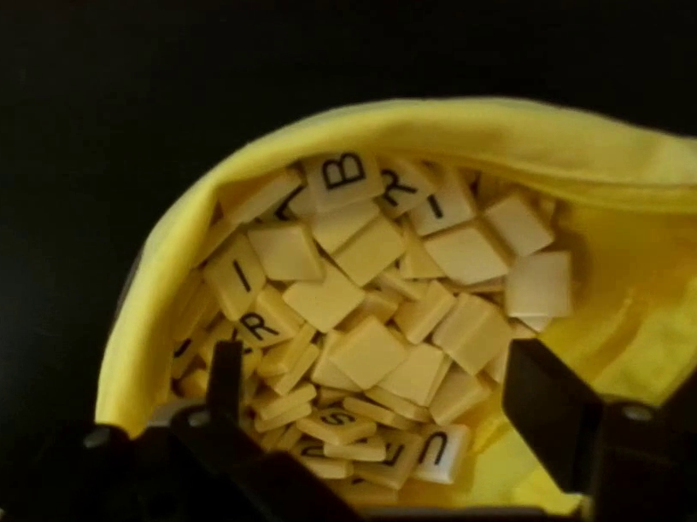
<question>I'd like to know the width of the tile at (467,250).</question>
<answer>Around 1.8 cm</answer>
